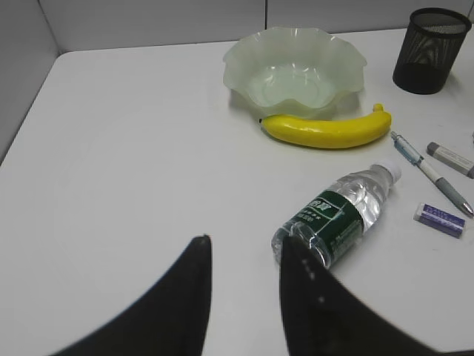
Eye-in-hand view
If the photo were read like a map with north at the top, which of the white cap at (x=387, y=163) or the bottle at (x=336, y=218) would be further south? the bottle
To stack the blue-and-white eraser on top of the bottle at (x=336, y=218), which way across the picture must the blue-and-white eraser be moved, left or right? left
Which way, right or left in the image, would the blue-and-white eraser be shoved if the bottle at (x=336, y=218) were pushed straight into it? right
